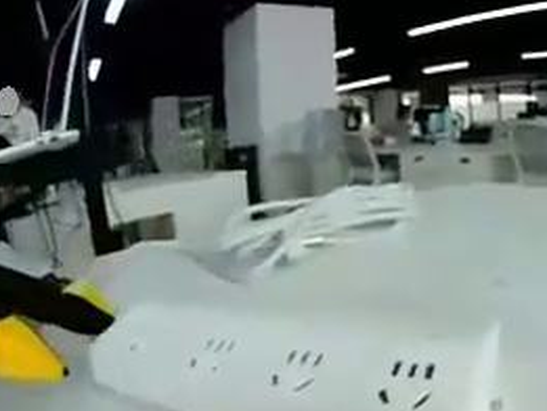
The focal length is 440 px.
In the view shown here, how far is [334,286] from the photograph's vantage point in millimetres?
341

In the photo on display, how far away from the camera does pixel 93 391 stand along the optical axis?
0.224 metres

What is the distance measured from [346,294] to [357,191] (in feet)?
0.618

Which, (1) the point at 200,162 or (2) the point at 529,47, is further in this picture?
(1) the point at 200,162

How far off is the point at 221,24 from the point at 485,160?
415.2 centimetres

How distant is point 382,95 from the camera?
5.083m

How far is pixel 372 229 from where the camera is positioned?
49.5 cm

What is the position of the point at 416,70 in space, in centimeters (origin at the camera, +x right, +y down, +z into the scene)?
(159.3, -164.2, 493.3)

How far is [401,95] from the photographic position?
5.090m

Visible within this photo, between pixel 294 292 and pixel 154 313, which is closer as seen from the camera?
pixel 154 313

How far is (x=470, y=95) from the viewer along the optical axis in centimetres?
457.2

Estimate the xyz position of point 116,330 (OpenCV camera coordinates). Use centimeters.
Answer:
(-9.4, 6.6, 23.9)

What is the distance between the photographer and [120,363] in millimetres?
220

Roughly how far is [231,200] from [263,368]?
1.997 meters

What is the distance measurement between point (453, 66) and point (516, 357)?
5120mm

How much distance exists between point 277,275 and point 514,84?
4.805 meters

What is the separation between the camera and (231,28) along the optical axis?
5.041 metres

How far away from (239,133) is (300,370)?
16.183 ft

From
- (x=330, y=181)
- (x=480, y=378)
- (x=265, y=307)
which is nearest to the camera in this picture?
(x=480, y=378)

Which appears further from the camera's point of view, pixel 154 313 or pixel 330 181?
pixel 330 181

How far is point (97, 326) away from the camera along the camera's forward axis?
255mm

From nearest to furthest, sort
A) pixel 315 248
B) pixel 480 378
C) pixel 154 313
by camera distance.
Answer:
pixel 480 378, pixel 154 313, pixel 315 248

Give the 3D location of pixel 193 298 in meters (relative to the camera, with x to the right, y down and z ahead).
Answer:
(-0.068, 0.074, 0.361)
